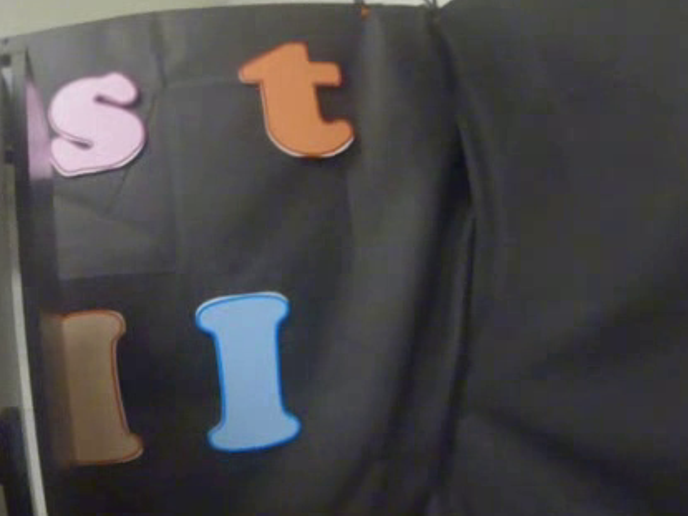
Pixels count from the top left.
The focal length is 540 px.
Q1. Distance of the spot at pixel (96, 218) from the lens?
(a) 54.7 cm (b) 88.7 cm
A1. b

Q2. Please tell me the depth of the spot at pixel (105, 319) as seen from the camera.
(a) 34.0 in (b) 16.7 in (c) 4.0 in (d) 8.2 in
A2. a

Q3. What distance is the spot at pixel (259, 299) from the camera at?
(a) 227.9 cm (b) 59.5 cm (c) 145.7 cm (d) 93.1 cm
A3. d

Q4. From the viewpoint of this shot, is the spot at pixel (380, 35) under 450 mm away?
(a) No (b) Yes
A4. a

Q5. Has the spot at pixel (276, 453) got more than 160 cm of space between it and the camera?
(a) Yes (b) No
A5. b

